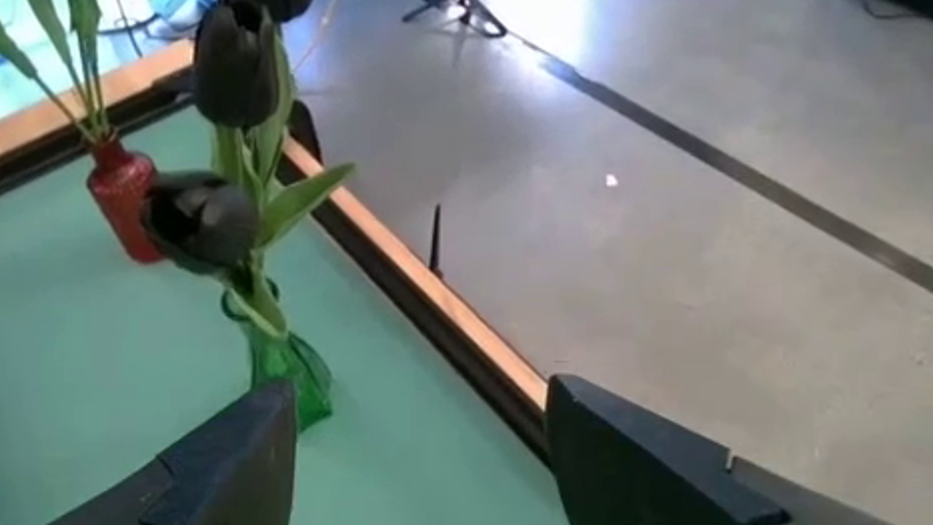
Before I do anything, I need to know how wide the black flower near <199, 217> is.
3.6 cm

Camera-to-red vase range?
54.4 cm

